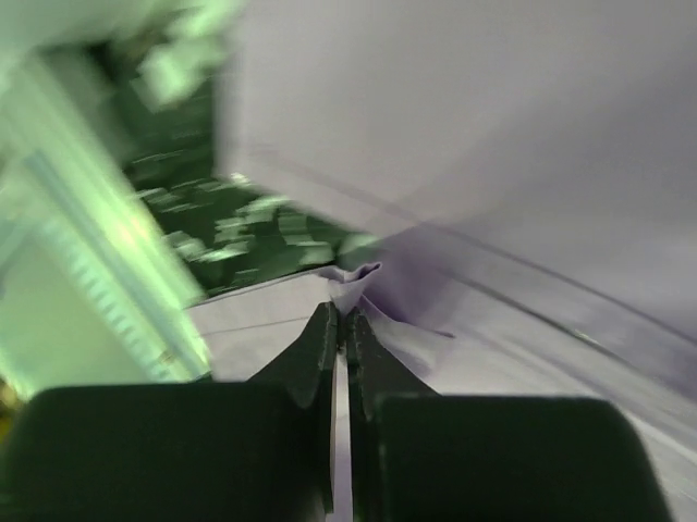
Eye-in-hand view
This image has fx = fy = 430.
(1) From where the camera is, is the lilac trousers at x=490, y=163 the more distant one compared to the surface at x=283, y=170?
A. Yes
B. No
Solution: B
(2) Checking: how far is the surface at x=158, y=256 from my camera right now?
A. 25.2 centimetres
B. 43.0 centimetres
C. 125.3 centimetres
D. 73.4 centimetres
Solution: A
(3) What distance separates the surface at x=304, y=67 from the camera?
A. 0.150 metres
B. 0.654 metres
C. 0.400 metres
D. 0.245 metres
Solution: A
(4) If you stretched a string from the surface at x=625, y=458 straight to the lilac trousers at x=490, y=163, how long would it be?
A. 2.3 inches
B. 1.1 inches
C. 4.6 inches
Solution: C
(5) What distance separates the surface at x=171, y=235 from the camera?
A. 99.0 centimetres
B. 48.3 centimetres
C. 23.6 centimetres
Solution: C
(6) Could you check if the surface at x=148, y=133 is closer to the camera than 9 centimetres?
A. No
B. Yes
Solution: A
